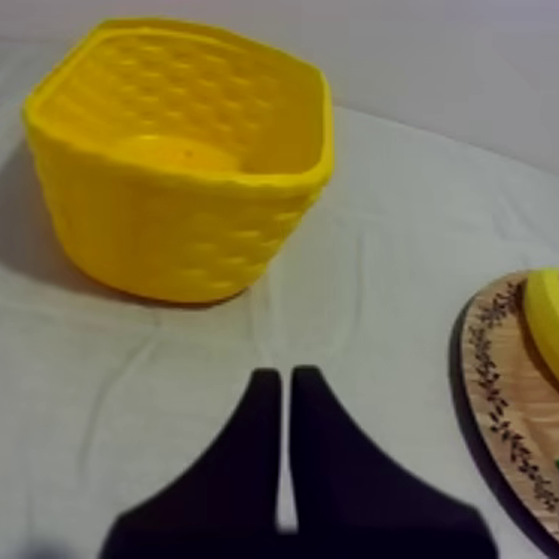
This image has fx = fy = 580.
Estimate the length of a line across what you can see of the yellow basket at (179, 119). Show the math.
Physical size ≈ 17.9 cm
Edges: (36, 160), (332, 160)
Size in the image = 332 - 36 = 296 px
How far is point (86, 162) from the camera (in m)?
0.298
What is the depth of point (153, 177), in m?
0.301
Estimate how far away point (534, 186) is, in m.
0.692
